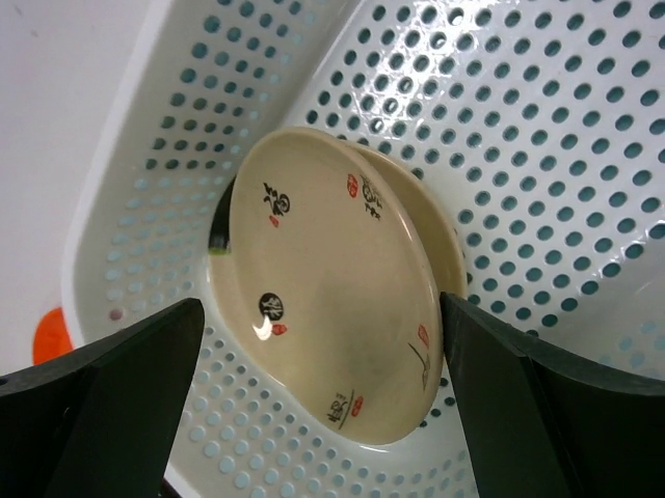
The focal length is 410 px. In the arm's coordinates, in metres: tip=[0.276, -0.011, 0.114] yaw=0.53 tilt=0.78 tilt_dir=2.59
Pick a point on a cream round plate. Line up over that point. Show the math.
Cream round plate: pixel (336, 280)
Going straight down, the gripper lands at: (358, 279)
Offset right in the picture ≈ -0.014 m
Offset up in the picture ≈ -0.004 m
Picture right, in the arm's axes = (cos(yaw), sin(yaw)) = (cos(0.53), sin(0.53)) = (0.863, 0.506)
Picture up, in the arm's axes = (-sin(yaw), cos(yaw)) = (-0.506, 0.863)
Move = offset right × picture right + offset up × picture up = -0.014 × (0.863, 0.506) + (-0.004) × (-0.506, 0.863) = (-0.010, -0.011) m
Target = tip + move = (0.276, -0.011) + (-0.010, -0.011) = (0.266, -0.022) m
Distance to move = √((-0.010)² + (-0.011)²) = 0.015 m
Lined up before the move (within 0.02 m)? 0.015 < 0.02, so yes
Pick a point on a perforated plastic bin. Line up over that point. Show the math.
Perforated plastic bin: pixel (521, 106)
Going straight down, the gripper lands at: (358, 279)
Offset right in the picture ≈ 0.061 m
Offset up in the picture ≈ 0.076 m
Picture right, in the arm's axes = (cos(yaw), sin(yaw)) = (cos(0.53), sin(0.53)) = (0.863, 0.506)
Picture up, in the arm's axes = (-sin(yaw), cos(yaw)) = (-0.506, 0.863)
Move = offset right × picture right + offset up × picture up = 0.061 × (0.863, 0.506) + 0.076 × (-0.506, 0.863) = (0.014, 0.096) m
Target = tip + move = (0.276, -0.011) + (0.014, 0.096) = (0.290, 0.085) m
Distance to move = √(0.014² + 0.096²) = 0.097 m
Lined up before the move (within 0.02 m)? 0.097 ≥ 0.02, so no
